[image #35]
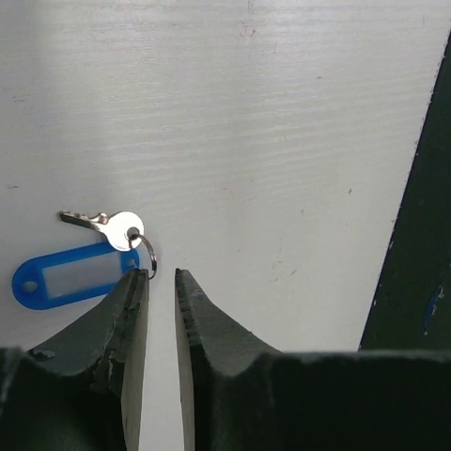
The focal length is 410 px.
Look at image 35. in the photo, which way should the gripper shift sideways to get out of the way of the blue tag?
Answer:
Right.
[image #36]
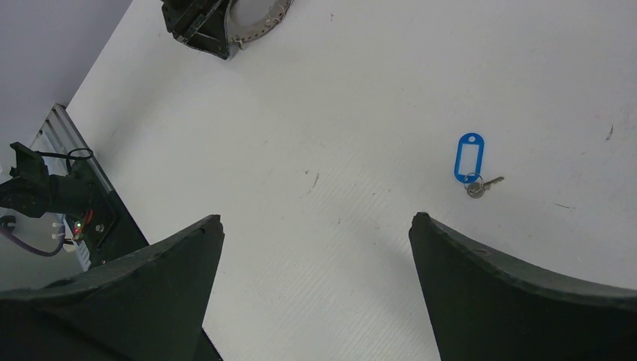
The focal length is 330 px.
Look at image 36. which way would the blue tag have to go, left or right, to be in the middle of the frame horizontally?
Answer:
Left.
